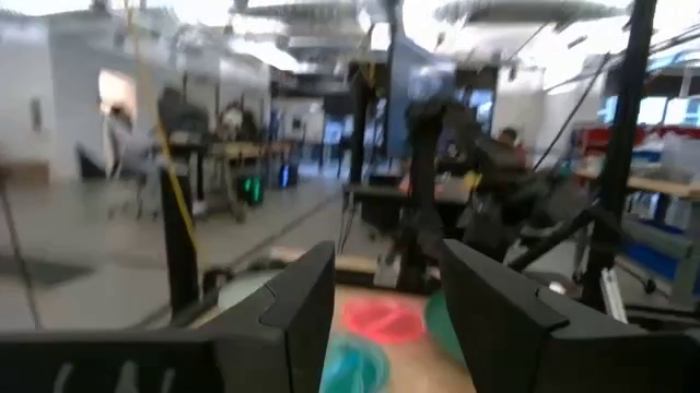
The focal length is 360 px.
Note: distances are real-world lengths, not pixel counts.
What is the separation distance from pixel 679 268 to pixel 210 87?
588.8 cm

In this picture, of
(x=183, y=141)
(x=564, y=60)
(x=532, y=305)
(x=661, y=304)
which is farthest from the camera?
(x=183, y=141)

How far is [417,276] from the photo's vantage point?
794 millimetres

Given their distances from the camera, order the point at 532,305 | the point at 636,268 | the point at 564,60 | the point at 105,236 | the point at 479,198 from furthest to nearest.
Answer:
the point at 564,60 → the point at 105,236 → the point at 636,268 → the point at 479,198 → the point at 532,305

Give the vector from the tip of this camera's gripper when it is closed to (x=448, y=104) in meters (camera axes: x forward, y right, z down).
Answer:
(0.548, 0.169, -0.198)

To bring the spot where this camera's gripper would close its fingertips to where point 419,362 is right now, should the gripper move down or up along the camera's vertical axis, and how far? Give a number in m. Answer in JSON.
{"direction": "down", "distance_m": 0.229}

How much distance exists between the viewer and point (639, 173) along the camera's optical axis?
2329mm

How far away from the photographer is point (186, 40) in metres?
5.35

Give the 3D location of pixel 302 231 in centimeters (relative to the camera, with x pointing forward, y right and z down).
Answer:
(463.2, -65.6, 41.3)

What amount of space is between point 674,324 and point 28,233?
536.2 cm

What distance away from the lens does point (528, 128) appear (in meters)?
5.32

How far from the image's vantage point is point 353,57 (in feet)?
18.79

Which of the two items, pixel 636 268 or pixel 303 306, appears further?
pixel 636 268

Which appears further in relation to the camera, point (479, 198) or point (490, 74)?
point (490, 74)

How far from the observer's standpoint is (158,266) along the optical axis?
3.35m

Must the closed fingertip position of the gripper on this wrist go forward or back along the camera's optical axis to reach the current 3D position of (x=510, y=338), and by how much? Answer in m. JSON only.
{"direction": "back", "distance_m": 0.043}

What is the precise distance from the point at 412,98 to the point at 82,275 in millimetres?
3233

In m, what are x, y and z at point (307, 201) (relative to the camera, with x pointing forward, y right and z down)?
(6.203, -0.782, 0.019)

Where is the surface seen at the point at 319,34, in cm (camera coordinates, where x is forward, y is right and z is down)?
(546.6, -50.8, -257.6)

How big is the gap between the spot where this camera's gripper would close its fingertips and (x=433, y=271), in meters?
0.76

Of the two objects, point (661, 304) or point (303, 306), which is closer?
point (303, 306)

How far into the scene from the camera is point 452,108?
0.65 meters

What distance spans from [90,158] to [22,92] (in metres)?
1.15

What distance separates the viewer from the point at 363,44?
5465 millimetres

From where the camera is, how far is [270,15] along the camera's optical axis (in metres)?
5.07

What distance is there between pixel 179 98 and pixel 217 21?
4.249ft

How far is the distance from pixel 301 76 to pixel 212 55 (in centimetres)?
140.5
